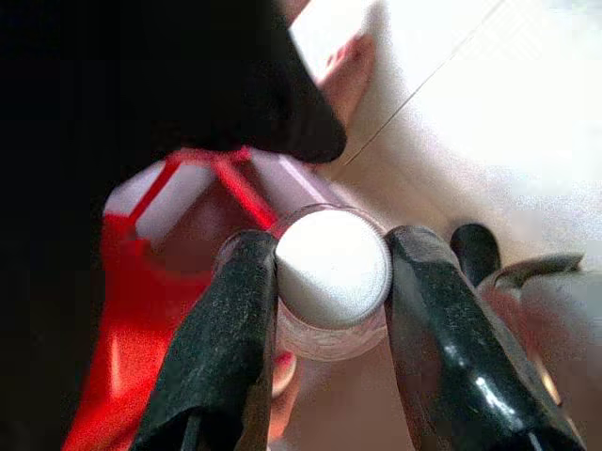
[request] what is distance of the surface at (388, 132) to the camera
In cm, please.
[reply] 63.3cm
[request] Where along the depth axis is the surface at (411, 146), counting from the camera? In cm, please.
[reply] 62.2cm
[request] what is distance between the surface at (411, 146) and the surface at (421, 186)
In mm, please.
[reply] 68mm
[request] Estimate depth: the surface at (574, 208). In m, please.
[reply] 0.552m
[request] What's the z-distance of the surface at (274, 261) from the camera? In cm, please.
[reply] 8.7cm
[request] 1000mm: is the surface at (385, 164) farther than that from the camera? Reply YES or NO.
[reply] NO
